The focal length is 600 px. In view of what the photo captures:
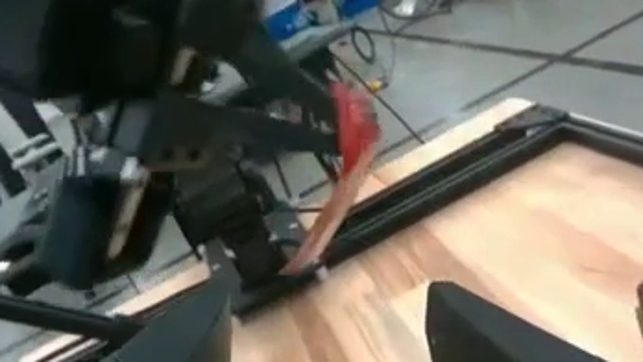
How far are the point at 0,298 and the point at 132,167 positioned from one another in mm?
454

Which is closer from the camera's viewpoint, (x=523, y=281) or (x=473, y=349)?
(x=473, y=349)

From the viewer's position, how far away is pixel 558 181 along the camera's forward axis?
621 millimetres

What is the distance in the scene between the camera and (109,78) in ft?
0.678

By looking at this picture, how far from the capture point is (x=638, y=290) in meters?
0.368

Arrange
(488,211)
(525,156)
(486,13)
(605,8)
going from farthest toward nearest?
(486,13) → (605,8) → (525,156) → (488,211)

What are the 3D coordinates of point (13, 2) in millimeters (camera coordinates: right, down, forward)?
(-88, -51, 165)

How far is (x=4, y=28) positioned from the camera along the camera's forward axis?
0.166m

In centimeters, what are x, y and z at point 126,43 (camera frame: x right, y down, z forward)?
(-6.8, -4.8, 20.5)

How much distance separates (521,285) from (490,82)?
9.878 feet

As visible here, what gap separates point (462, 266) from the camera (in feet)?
1.848

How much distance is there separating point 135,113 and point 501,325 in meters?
0.161

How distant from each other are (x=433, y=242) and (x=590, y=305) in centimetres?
18.4

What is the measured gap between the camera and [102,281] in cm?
22.3

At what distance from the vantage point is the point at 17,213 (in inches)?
43.67

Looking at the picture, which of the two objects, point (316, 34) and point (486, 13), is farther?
point (486, 13)

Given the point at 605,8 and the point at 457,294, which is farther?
the point at 605,8

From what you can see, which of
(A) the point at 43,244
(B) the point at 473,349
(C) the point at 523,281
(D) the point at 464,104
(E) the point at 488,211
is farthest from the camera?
(D) the point at 464,104

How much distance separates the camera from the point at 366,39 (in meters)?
5.196

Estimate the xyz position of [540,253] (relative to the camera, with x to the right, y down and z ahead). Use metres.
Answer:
(0.188, 0.064, 0.536)

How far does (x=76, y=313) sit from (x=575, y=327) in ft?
1.522

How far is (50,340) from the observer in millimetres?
759

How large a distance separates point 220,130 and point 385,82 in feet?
13.233
